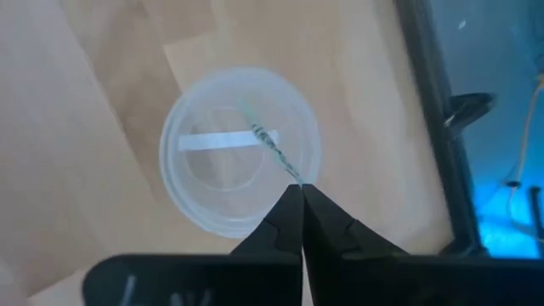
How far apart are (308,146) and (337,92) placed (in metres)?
0.061

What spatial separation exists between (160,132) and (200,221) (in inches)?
2.90

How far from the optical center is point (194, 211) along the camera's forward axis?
209 mm

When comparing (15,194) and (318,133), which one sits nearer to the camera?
(15,194)

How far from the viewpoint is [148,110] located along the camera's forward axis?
194mm

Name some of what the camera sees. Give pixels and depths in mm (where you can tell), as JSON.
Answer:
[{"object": "wide clear cup", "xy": [240, 153]}, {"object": "Stevia packet", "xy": [274, 149], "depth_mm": 233}]

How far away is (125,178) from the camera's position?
0.190 m

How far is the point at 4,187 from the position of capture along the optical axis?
16.4 cm

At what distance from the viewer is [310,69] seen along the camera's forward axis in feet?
0.805

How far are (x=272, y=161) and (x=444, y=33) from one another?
0.249 m

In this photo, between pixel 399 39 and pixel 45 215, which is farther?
pixel 399 39

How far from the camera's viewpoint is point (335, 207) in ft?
0.266

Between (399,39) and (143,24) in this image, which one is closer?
(143,24)

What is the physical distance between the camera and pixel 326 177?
25.8 cm

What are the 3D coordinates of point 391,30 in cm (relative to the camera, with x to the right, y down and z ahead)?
(12.4, -12.8, 28.1)

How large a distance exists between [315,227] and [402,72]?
27.3cm

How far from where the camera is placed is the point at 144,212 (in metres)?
0.196

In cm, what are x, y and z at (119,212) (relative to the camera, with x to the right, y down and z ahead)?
(-10.6, 4.0, 19.0)
